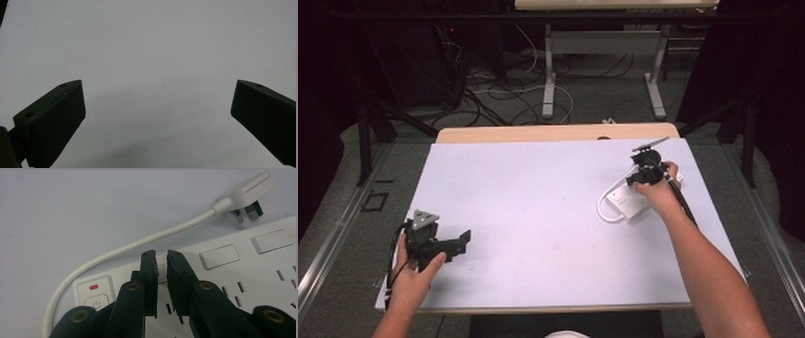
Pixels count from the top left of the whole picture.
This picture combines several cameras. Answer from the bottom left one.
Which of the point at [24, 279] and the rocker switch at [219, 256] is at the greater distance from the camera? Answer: the point at [24, 279]
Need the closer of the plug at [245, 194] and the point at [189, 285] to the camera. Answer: the point at [189, 285]
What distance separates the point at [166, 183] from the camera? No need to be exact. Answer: 7 in
